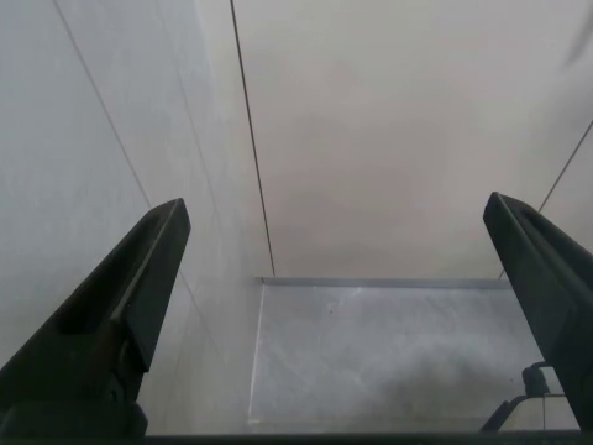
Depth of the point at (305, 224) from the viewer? 578 mm
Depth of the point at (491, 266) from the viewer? 667 mm
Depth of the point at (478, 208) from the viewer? 557 mm
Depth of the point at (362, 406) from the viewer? 646 mm
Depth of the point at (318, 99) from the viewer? 422 mm
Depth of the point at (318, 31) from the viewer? 368 mm
